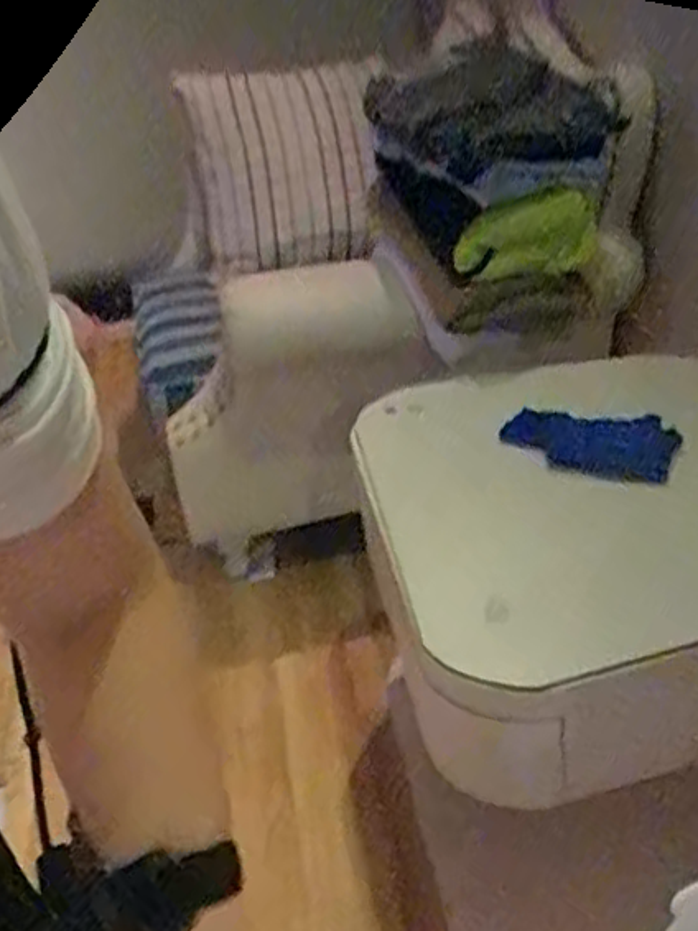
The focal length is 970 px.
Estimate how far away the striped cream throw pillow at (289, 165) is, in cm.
176.8
